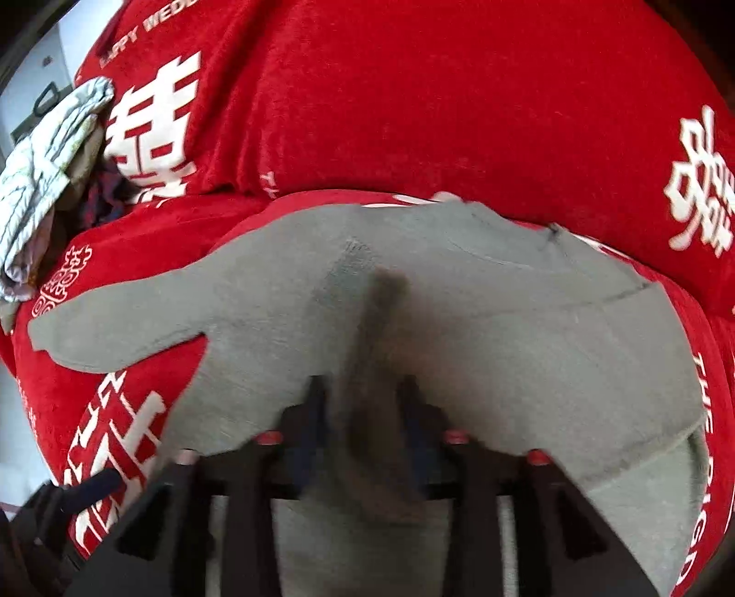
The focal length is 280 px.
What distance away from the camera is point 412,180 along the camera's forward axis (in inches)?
11.04

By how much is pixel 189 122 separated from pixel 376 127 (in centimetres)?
28.9

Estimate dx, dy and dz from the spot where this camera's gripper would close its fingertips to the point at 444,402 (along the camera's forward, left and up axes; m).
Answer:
(0.016, -0.045, -0.012)

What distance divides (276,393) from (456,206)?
0.722 ft

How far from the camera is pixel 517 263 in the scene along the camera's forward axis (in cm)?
21.1

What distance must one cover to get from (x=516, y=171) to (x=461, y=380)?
21.0cm

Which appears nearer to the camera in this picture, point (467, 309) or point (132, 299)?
point (467, 309)

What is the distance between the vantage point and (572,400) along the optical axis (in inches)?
5.22

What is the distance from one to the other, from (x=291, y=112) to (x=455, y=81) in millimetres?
184

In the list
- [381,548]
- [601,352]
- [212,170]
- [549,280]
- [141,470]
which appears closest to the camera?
[381,548]

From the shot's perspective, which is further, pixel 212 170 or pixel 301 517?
pixel 212 170

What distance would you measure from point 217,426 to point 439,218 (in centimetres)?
23.9

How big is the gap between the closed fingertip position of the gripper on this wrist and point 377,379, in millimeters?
29

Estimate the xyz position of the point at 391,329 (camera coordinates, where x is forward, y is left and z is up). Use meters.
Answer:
(0.178, -0.020, -0.011)

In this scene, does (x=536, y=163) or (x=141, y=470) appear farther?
(x=536, y=163)

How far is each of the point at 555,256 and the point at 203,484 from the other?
28.9 centimetres

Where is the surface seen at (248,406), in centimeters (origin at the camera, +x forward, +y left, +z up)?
(14.9, 6.5, -5.4)

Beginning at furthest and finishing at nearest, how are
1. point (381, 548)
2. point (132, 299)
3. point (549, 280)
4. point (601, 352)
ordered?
point (132, 299)
point (549, 280)
point (601, 352)
point (381, 548)

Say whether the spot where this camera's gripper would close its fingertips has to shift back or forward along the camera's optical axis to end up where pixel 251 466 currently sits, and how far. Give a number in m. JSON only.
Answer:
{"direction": "back", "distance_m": 0.064}

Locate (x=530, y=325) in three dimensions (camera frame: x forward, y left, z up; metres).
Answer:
(0.171, -0.118, -0.009)

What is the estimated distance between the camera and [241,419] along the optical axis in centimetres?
14.4

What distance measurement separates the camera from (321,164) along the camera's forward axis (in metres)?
0.30

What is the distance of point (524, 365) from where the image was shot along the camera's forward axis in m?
0.15

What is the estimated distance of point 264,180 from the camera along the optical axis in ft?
1.19

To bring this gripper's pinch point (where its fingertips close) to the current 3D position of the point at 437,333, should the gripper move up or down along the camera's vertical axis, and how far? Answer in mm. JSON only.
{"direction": "up", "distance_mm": 24}

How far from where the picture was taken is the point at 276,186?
0.36 meters

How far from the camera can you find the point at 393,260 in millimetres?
219
